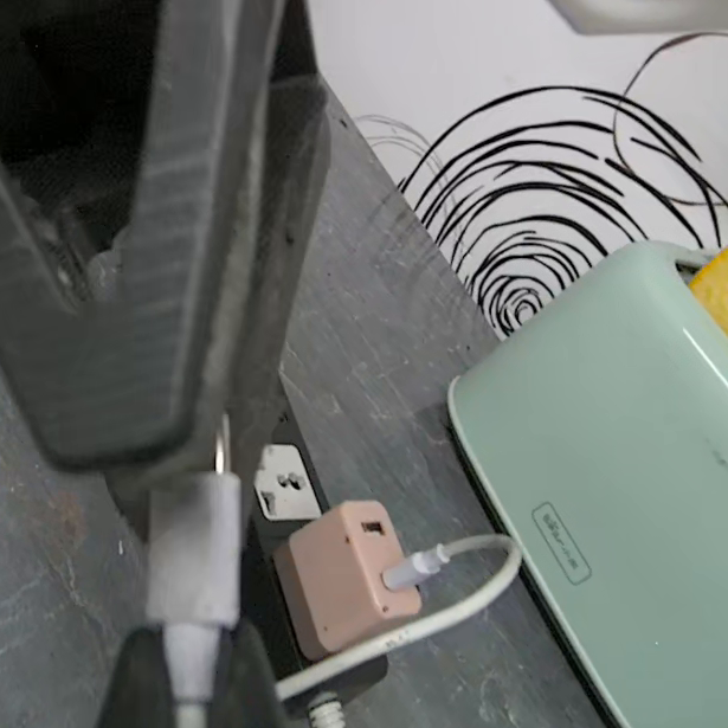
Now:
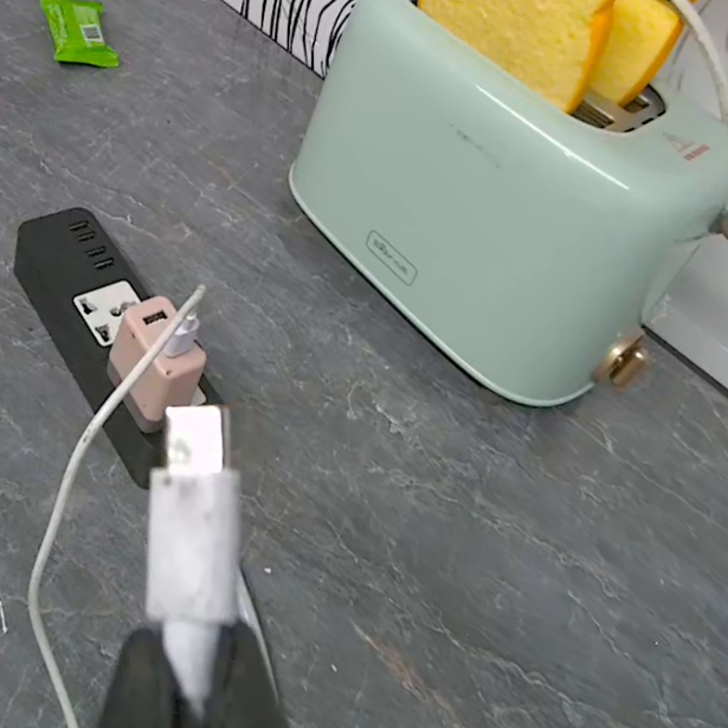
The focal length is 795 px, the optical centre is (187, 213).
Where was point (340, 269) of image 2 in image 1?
[478, 520]
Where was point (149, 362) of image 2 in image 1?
[364, 585]
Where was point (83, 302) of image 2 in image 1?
[257, 455]
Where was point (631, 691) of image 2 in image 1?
out of view
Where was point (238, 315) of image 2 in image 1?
hidden
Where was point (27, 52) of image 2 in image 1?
hidden
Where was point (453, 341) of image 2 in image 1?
[607, 671]
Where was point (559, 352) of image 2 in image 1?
out of view
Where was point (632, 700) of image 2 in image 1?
out of view
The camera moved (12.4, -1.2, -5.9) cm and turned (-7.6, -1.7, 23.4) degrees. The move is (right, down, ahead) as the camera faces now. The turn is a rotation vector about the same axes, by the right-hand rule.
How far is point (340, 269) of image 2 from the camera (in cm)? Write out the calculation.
Match in image 1: (478, 520)
Lens distortion: small, but non-square pixels can throw off triangulation
Depth ≈ 53.5 cm
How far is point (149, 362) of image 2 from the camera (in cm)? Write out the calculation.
Match in image 1: (364, 585)
Lens distortion: small, but non-square pixels can throw off triangulation
Depth ≈ 35.3 cm
